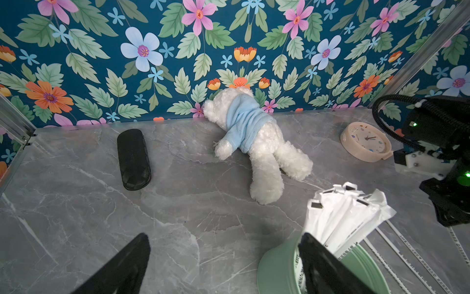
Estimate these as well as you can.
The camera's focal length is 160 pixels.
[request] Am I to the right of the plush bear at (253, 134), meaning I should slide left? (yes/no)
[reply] No
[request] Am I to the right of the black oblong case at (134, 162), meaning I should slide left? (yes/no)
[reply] Yes
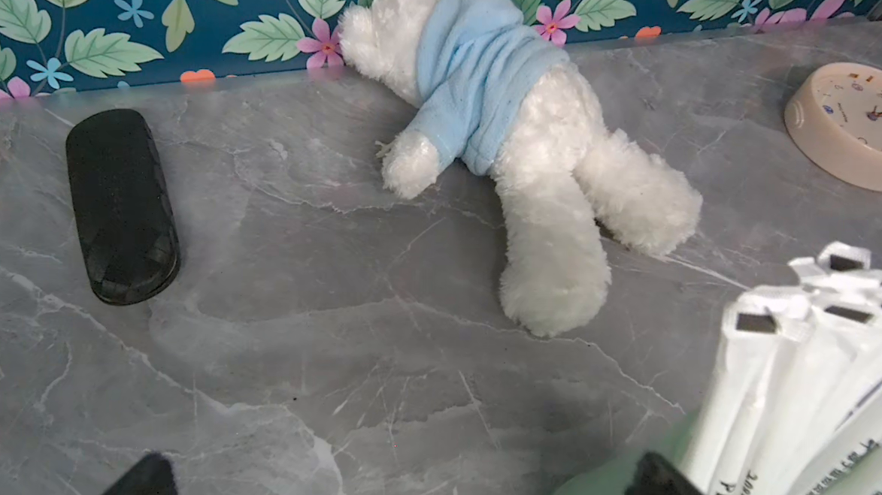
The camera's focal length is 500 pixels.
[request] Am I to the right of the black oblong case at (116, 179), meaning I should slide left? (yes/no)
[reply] Yes
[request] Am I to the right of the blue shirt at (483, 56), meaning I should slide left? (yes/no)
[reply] No
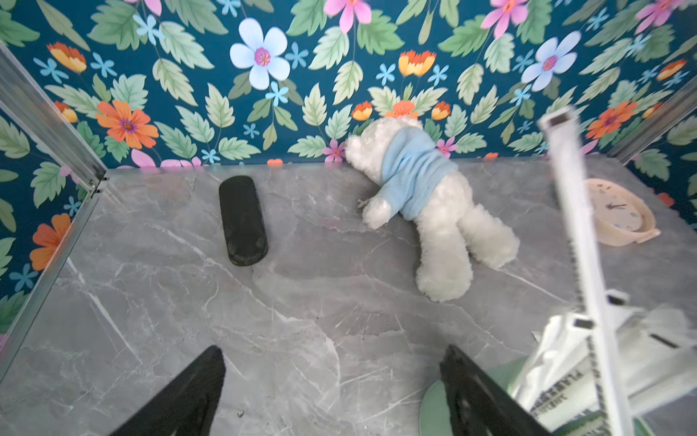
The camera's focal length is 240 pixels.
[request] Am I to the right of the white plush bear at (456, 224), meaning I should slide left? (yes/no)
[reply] No
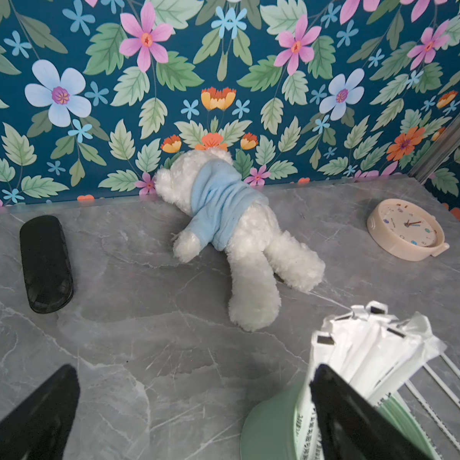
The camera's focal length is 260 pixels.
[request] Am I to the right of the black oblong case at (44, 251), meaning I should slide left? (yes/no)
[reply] Yes
